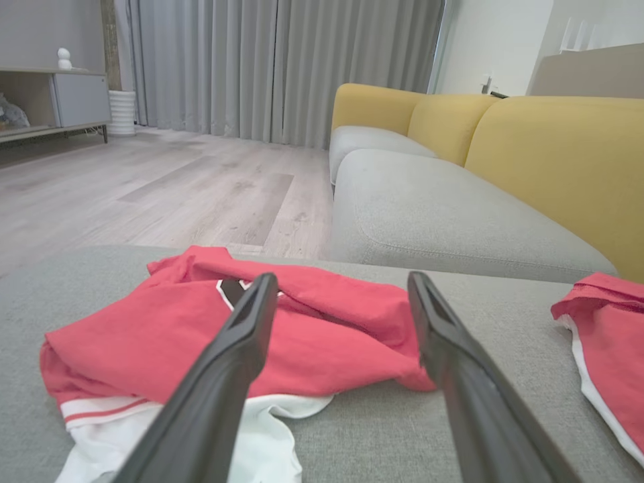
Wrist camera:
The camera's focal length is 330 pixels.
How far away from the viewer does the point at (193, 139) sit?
about 124.2 in
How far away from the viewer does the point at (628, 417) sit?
about 7.2 in
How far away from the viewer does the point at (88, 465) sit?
about 5.9 in
